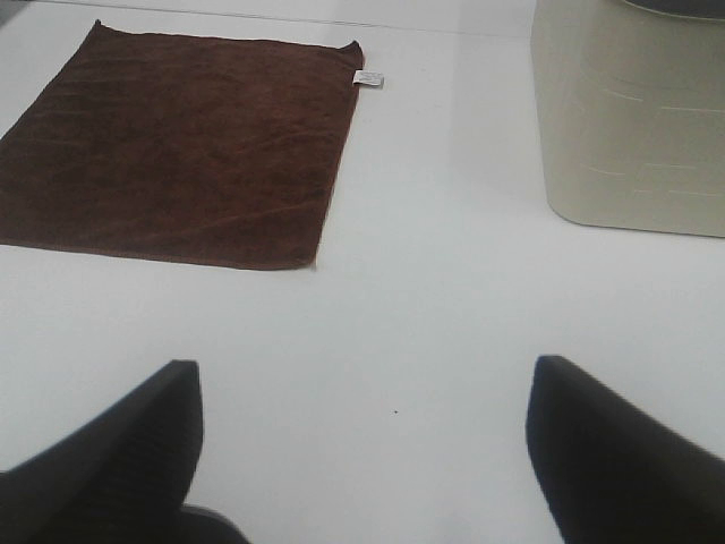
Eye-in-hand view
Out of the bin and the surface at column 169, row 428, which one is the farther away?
bin
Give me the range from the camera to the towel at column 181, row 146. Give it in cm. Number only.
54.7
